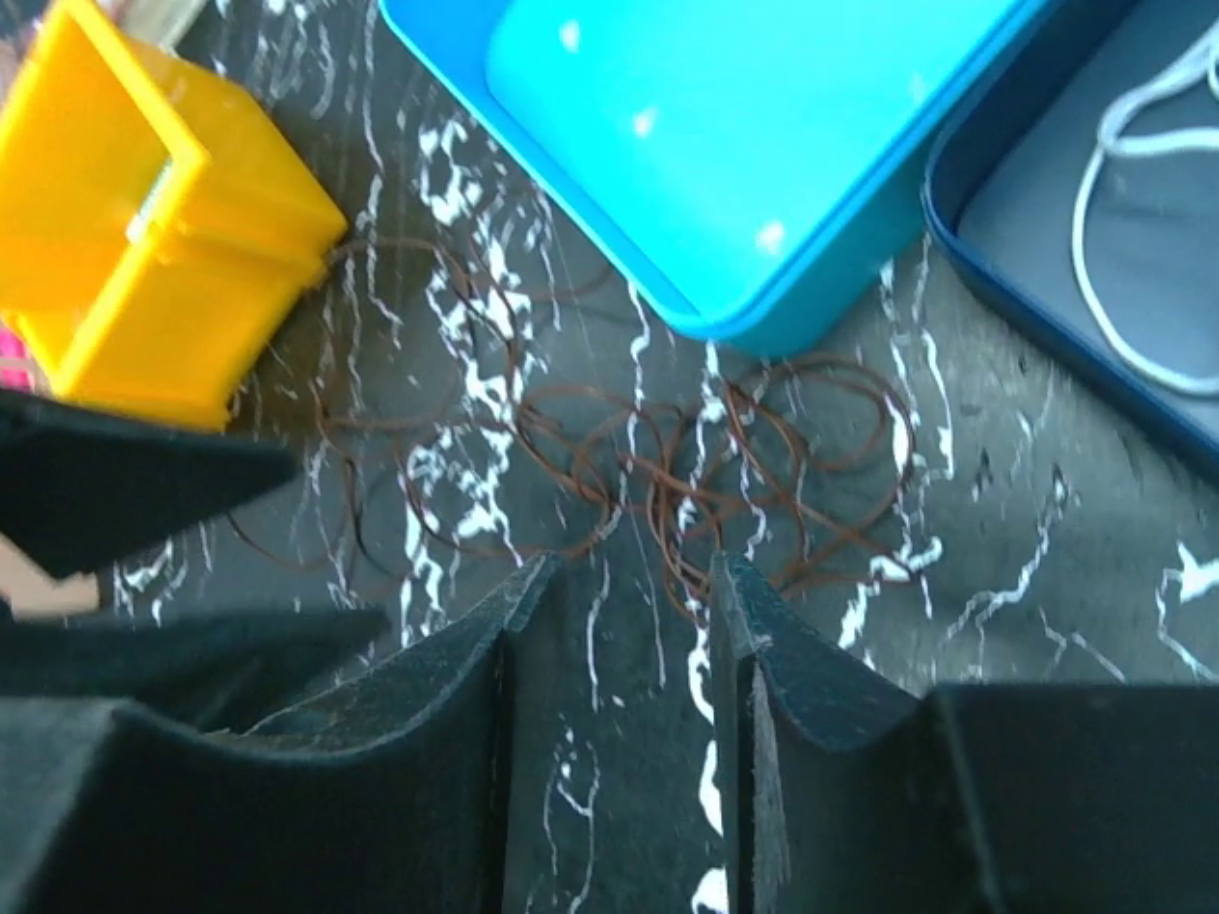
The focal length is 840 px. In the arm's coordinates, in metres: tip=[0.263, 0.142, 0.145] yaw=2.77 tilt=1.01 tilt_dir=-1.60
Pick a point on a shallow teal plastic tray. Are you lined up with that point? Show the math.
Shallow teal plastic tray: at (718, 124)
Where the gripper would land if it went straight down: (842, 545)
Offset right in the image ≈ -0.038 m
Offset up in the image ≈ 0.142 m
Image right, in the arm's axes = (cos(yaw), sin(yaw)) = (cos(2.77), sin(2.77)) = (-0.932, 0.363)
Image up, in the arm's axes = (-sin(yaw), cos(yaw)) = (-0.363, -0.932)
Move = offset right · image right + offset up · image up = -0.038 · (-0.932, 0.363) + 0.142 · (-0.363, -0.932) = (-0.016, -0.146) m
Goal = tip + move = (0.263, 0.142) + (-0.016, -0.146) = (0.247, -0.004) m
Length of the move = √((-0.016)² + (-0.146)²) = 0.147 m
Lined up (within 0.02 m)? 0.147 ≥ 0.02, so no
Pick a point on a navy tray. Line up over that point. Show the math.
Navy tray: at (1183, 230)
Where the gripper would land if it went straight down: (842, 545)
Offset right in the image ≈ 0.097 m
Offset up in the image ≈ 0.085 m
Image right, in the arm's axes = (cos(yaw), sin(yaw)) = (cos(2.77), sin(2.77)) = (-0.932, 0.363)
Image up, in the arm's axes = (-sin(yaw), cos(yaw)) = (-0.363, -0.932)
Move = offset right · image right + offset up · image up = 0.097 · (-0.932, 0.363) + 0.085 · (-0.363, -0.932) = (-0.121, -0.044) m
Goal = tip + move = (0.263, 0.142) + (-0.121, -0.044) = (0.142, 0.098) m
Length of the move = √((-0.121)² + (-0.044)²) = 0.129 m
Lined up before the move (within 0.02 m)? 0.129 ≥ 0.02, so no
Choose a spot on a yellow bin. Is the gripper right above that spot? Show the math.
Yellow bin: at (120, 280)
Where the gripper would land if it went straight down: (842, 545)
Offset right in the image ≈ -0.245 m
Offset up in the image ≈ 0.098 m
Image right, in the arm's axes = (cos(yaw), sin(yaw)) = (cos(2.77), sin(2.77)) = (-0.932, 0.363)
Image up, in the arm's axes = (-sin(yaw), cos(yaw)) = (-0.363, -0.932)
Move = offset right · image right + offset up · image up = -0.245 · (-0.932, 0.363) + 0.098 · (-0.363, -0.932) = (0.193, -0.180) m
Goal = tip + move = (0.263, 0.142) + (0.193, -0.180) = (0.456, -0.038) m
Length of the move = √(0.193² + (-0.180)²) = 0.264 m
Lined up (within 0.02 m)? 0.264 ≥ 0.02, so no
